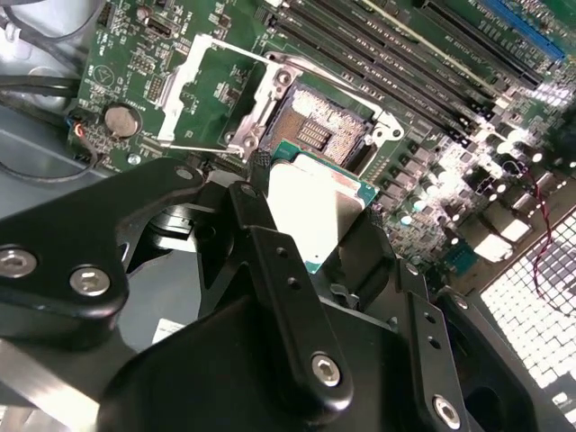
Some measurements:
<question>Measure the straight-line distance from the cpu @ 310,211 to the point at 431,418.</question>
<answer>About 3.7 in</answer>
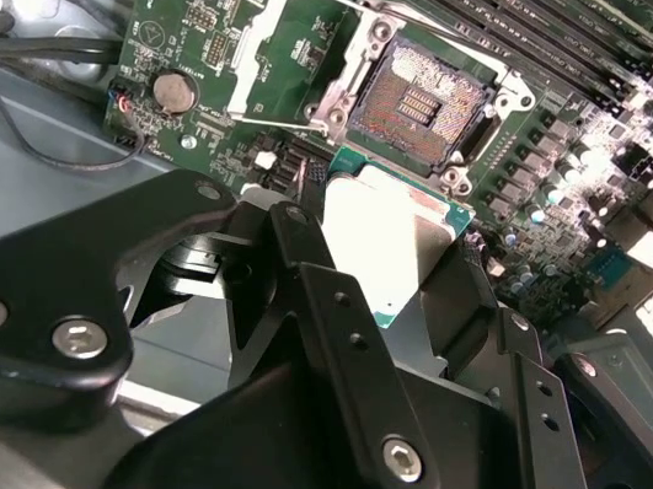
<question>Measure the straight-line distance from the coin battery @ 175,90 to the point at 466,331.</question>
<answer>About 7.5 in</answer>
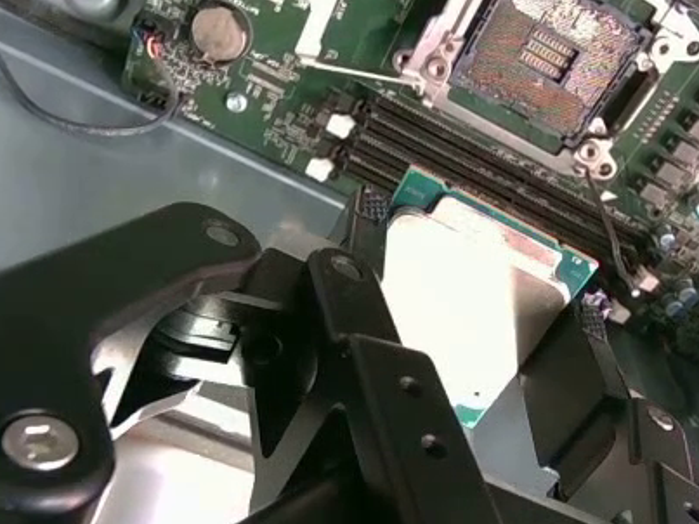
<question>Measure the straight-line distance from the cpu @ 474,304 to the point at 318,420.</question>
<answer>About 2.5 in</answer>
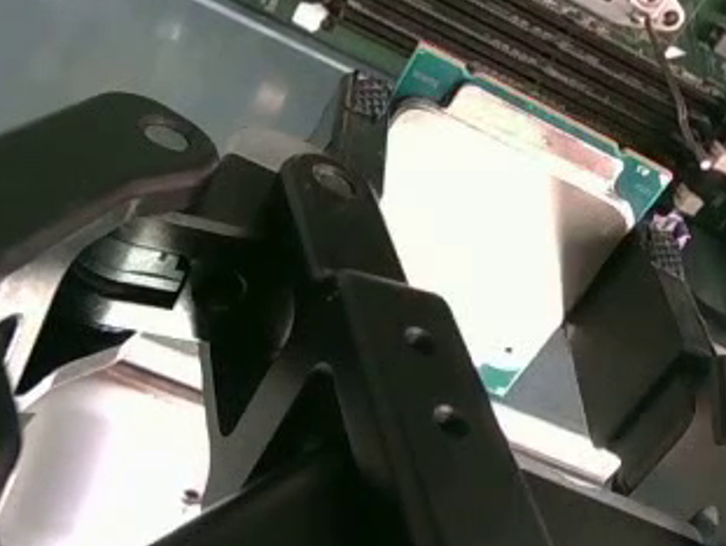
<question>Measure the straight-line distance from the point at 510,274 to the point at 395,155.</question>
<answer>About 1.1 in</answer>
